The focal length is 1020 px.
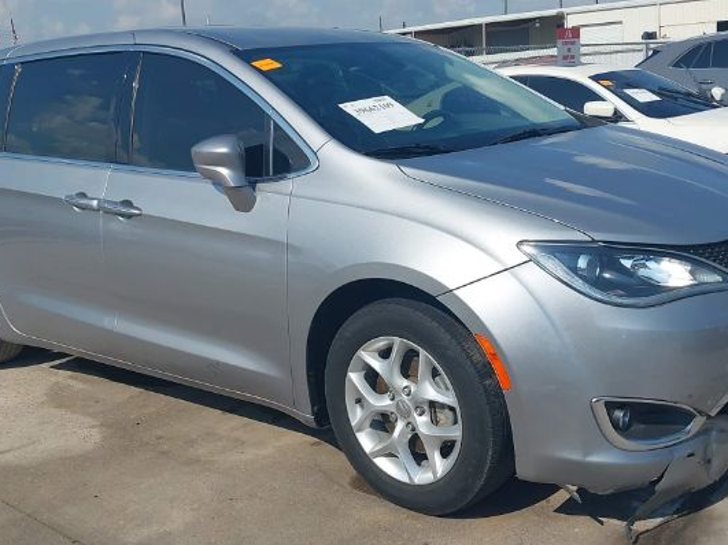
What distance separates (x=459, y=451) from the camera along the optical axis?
137 inches

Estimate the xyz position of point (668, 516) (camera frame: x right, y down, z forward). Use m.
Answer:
(1.06, 0.86, 3.59)

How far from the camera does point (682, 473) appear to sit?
10.6ft

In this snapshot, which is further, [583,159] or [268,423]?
[268,423]

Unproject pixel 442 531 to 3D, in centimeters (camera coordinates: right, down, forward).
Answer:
(27, 91, 360)

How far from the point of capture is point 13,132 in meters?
5.26

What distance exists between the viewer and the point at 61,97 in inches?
197

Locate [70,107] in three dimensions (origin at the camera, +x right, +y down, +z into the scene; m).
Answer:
(-1.42, -0.80, 4.92)

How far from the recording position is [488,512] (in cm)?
373

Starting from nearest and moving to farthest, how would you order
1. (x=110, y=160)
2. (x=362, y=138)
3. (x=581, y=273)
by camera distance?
1. (x=581, y=273)
2. (x=362, y=138)
3. (x=110, y=160)

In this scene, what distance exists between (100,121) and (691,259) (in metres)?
2.78

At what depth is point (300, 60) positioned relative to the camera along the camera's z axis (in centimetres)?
438

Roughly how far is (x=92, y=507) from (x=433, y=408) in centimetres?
144

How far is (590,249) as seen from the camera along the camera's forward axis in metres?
3.23

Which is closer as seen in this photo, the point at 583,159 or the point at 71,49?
the point at 583,159

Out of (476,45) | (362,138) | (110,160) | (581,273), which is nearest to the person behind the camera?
(581,273)

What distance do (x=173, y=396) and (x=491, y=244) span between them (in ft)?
8.11

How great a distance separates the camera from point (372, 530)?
3657 millimetres

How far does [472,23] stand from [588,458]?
3922 centimetres

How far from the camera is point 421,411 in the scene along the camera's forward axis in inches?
141

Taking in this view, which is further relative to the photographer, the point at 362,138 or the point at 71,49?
the point at 71,49

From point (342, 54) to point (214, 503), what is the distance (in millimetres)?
2038

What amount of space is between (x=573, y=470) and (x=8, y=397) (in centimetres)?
328
